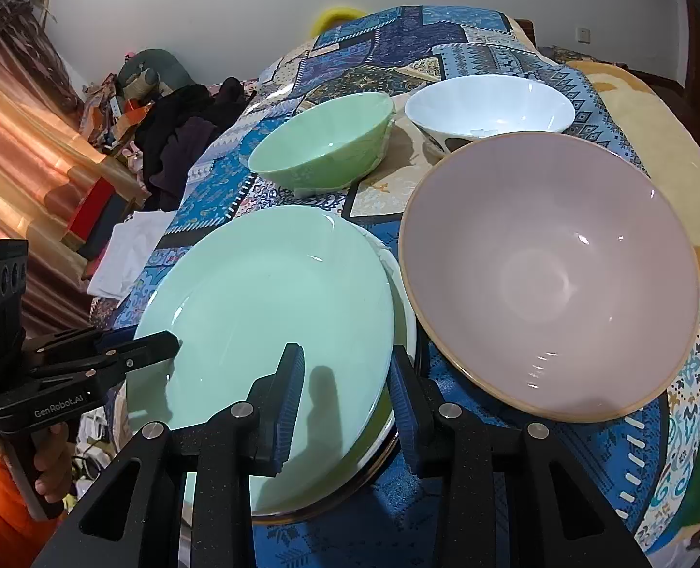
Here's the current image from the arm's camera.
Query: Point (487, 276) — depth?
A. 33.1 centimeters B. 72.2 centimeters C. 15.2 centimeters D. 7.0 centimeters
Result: C
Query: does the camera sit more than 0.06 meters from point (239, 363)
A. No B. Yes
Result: B
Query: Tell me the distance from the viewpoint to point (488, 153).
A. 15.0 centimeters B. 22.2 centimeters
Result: A
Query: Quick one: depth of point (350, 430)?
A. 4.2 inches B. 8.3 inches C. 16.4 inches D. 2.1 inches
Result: A
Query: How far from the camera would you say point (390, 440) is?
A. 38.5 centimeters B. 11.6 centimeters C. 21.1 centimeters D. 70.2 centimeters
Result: B
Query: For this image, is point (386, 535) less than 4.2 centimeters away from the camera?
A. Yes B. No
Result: B
